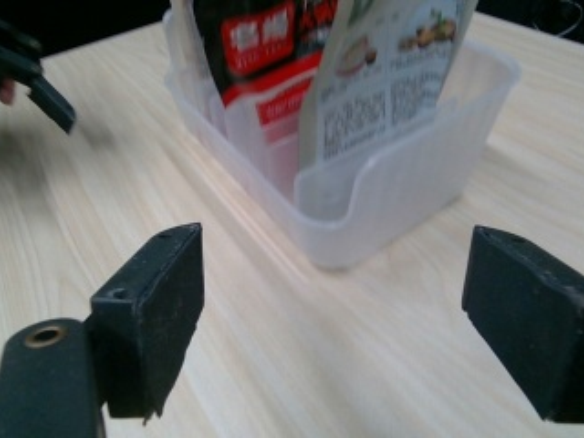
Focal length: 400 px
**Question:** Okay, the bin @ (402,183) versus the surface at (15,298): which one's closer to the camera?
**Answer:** bin @ (402,183)

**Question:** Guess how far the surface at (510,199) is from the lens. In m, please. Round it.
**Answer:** 0.27

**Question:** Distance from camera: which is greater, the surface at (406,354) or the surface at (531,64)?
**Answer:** surface at (531,64)

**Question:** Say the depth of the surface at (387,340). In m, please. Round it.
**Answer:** 0.21

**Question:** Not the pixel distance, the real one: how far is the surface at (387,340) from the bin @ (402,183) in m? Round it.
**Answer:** 0.08

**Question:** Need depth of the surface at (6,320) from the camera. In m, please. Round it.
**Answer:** 0.23

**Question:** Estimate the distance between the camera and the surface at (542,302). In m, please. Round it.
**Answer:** 0.07

